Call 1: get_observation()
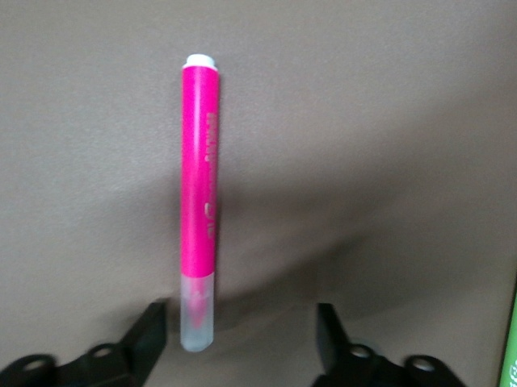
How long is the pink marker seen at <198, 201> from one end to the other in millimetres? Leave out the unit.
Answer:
132
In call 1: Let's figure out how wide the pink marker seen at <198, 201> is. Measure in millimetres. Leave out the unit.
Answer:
15
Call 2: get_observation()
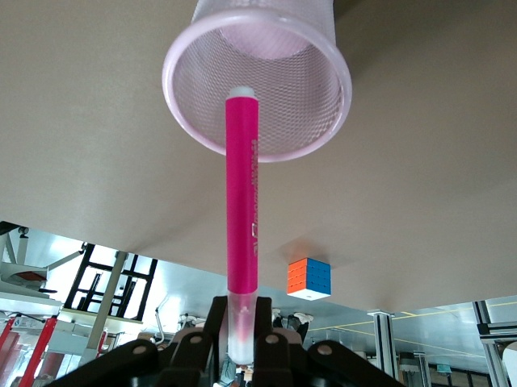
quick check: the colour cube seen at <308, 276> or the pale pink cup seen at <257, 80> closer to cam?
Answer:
pale pink cup
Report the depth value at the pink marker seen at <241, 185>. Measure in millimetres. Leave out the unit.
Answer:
136
